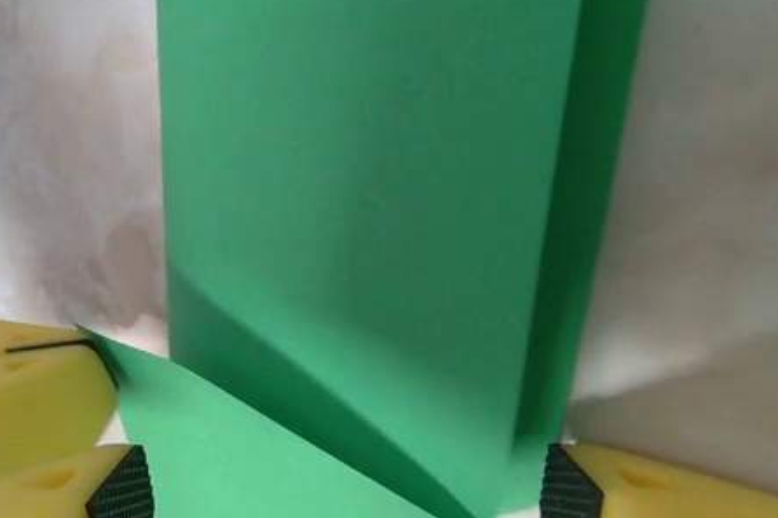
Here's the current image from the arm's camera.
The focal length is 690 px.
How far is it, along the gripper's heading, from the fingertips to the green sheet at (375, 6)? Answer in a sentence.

I'd say 2.7 cm.

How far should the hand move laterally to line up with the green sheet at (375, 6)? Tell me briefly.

Something like 0.4 cm to the right.

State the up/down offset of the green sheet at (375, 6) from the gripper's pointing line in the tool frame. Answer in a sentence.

Nudge it 5.8 cm up.

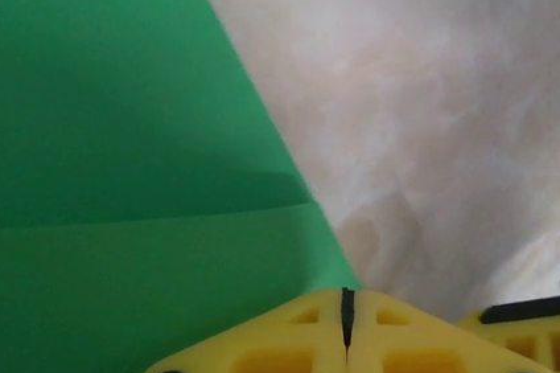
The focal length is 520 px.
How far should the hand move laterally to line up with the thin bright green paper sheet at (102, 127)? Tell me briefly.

Something like 3.6 cm to the left.

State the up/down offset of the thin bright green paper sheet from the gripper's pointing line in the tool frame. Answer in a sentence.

Nudge it 3.9 cm up.

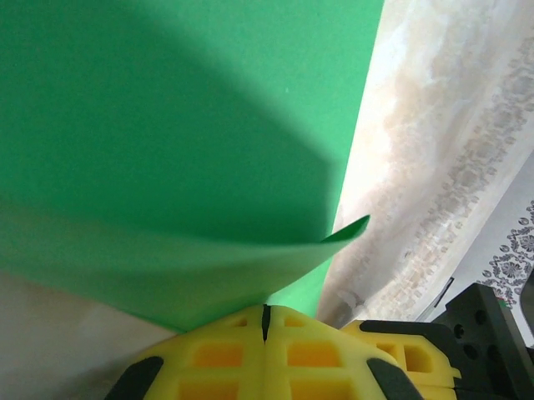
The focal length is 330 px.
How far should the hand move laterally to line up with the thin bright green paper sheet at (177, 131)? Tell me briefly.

Something like 1.2 cm to the left.

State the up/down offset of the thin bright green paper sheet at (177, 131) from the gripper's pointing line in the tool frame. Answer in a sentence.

Nudge it 6.1 cm up.

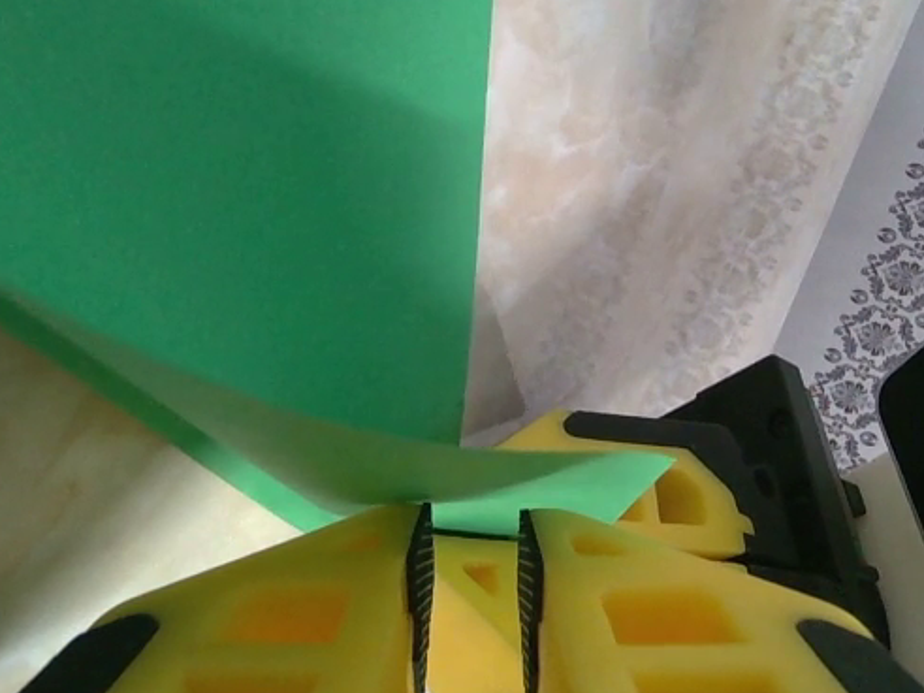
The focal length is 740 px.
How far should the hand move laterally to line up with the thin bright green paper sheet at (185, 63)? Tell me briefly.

Something like 2.7 cm to the left.

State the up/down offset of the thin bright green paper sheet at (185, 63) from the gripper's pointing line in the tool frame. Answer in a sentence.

Nudge it 5.9 cm up.

